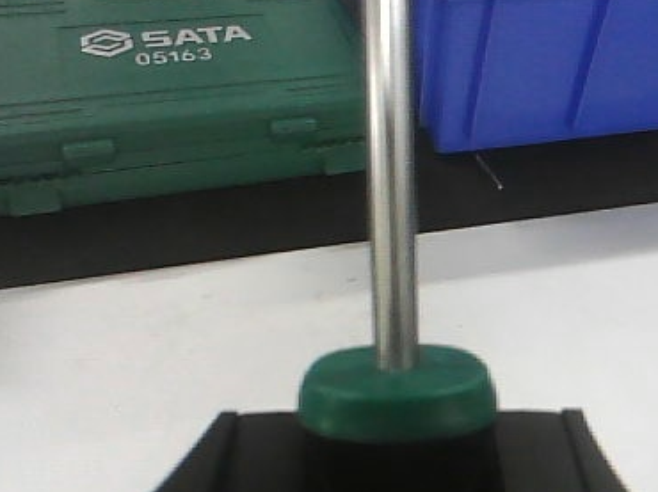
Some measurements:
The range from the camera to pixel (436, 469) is 10.1cm.
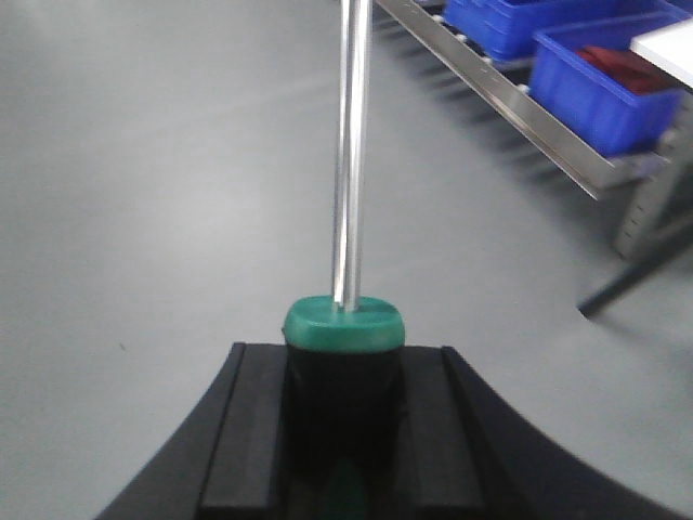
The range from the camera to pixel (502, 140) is 192.4cm.
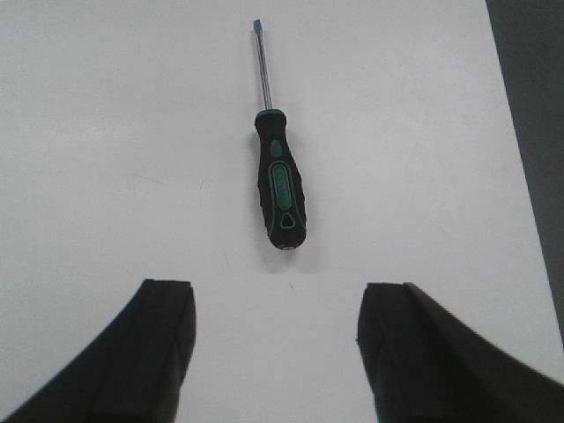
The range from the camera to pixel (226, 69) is 37.0cm.
